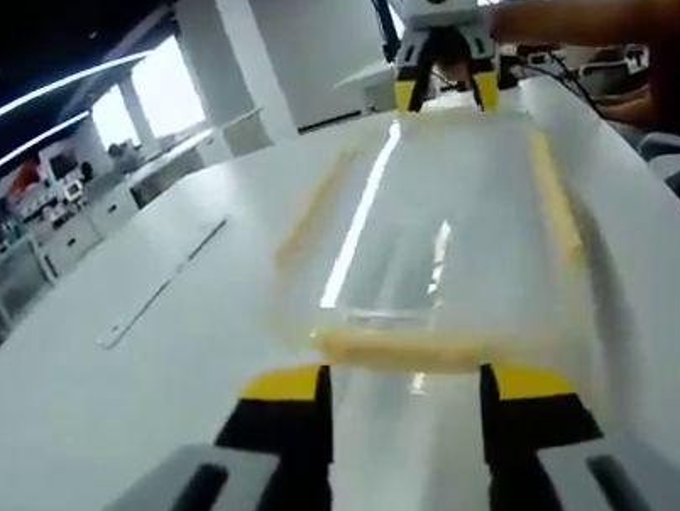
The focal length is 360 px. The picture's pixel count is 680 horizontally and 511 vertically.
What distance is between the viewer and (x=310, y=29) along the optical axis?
4.558 m

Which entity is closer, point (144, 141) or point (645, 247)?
point (645, 247)

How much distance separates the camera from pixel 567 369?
14.8 cm

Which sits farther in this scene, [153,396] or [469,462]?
[153,396]

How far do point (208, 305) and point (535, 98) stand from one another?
0.582 meters

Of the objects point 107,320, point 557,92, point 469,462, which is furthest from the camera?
point 557,92

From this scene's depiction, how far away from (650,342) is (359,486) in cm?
16.3

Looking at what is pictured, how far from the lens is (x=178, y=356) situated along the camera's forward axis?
0.302 meters

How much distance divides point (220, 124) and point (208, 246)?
15.264ft

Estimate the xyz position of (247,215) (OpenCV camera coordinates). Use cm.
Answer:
(-14.5, -5.8, 54.6)

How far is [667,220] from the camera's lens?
17.7 cm

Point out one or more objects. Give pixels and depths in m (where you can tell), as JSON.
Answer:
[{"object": "white table", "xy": [87, 373]}, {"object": "thin flat strip", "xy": [163, 285], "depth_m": 0.453}, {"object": "yellow latch", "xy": [394, 344]}, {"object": "clear plastic storage box", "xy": [433, 229]}]

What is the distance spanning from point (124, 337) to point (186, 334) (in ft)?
0.411

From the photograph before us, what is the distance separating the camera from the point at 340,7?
424.4 cm

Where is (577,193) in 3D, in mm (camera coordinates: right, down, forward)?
(202, -48, 255)

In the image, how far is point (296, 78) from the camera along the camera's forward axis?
198.92 inches

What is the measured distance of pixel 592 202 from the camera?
0.776ft

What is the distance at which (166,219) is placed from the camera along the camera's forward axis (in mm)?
772
